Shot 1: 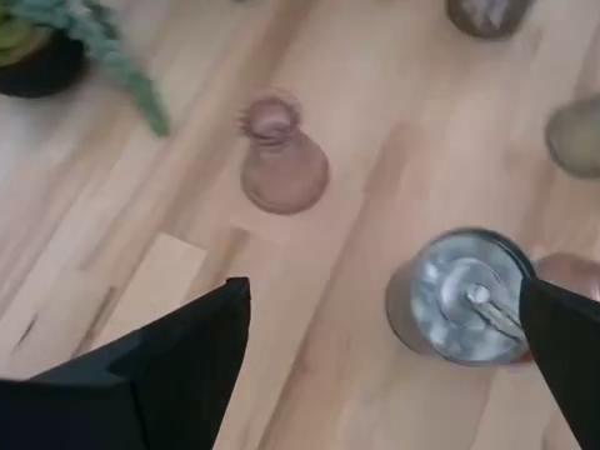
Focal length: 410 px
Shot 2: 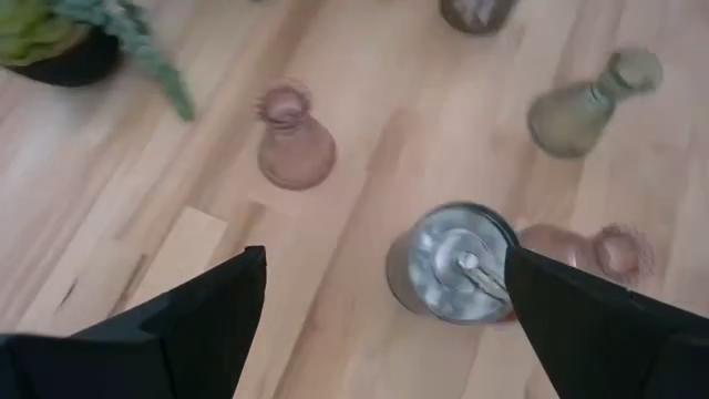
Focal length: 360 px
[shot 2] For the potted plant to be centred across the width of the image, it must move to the right.
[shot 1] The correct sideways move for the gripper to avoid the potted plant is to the right.
